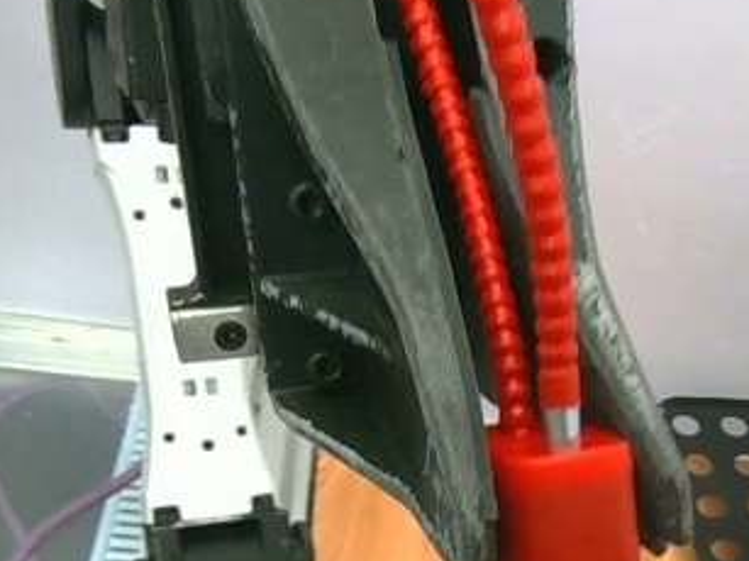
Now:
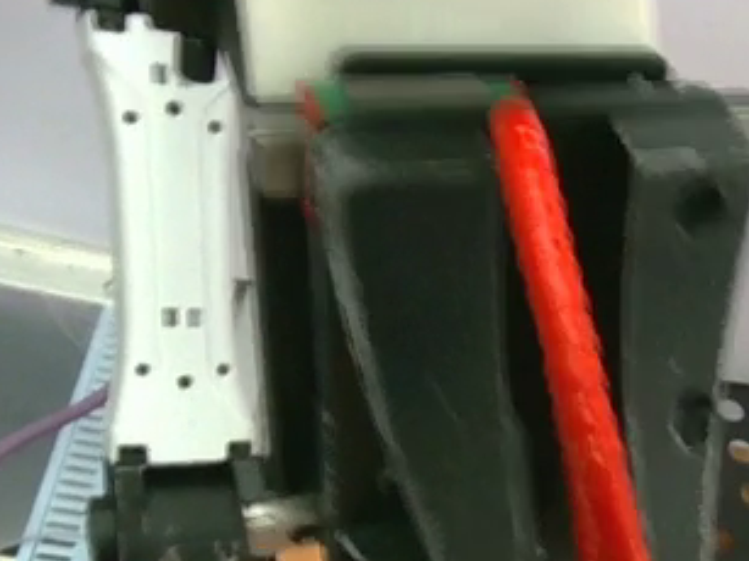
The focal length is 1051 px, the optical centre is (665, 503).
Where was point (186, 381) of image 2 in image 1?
[209, 444]
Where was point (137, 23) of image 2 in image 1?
[138, 132]
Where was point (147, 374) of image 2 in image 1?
[173, 441]
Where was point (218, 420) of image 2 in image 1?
[241, 477]
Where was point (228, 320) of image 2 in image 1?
[241, 386]
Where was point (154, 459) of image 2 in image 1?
[186, 518]
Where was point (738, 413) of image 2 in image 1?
[741, 428]
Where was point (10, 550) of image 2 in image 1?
out of view
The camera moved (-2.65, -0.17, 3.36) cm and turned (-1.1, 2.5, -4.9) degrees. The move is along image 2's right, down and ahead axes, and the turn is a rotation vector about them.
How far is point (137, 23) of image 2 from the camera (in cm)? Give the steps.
Same point in image 1: (138, 132)
Lens distortion: small
Without the rotation = (138, 132) rotated by (1.1, -2.5, 4.9) degrees = (111, 53)
Shift in y = 53 - 23 = 30 px
Pixels from centre = 53 - 503 = -450 px
Depth = (focal length * move down - pixels from centre * move ahead) / shift = (1051 * (-0.17) - (-450) * 3.36) / 30 = (-178.67 - (-1512)) / 30 = 1333.33 / 30 = 44.4 cm
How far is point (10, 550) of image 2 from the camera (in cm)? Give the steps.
Same point in image 1: out of view, so can't triangulate
Depth ~ 58.8 cm
